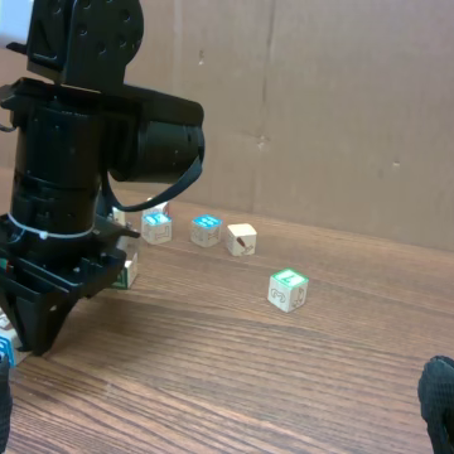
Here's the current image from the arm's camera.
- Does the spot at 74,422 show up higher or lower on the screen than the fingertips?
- Lower.
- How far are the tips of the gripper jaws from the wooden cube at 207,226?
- 43.9 centimetres.
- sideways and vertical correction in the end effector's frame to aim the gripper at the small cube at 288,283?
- 6.3 centimetres to the right / 15.6 centimetres down.
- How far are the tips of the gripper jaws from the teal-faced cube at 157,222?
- 44.6 centimetres.
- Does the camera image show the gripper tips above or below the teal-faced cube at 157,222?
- Below.
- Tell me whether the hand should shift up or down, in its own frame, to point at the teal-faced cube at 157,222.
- Down.
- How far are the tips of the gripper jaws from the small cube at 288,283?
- 33.1 centimetres.
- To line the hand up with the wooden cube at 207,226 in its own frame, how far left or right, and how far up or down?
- 2.5 centimetres to the left / 15.0 centimetres down.
